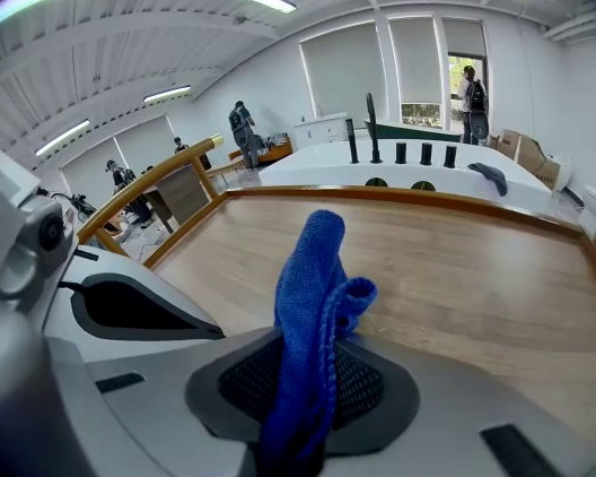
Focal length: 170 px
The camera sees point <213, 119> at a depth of 404 cm.
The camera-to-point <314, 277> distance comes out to 10 cm.
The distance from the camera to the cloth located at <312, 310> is 9 cm.
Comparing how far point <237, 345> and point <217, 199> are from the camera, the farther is point <217, 199>.
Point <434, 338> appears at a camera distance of 8 cm.
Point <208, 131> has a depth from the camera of 435 cm.
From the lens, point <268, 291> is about 15 cm away.
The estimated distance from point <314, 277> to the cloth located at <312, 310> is 2 cm.
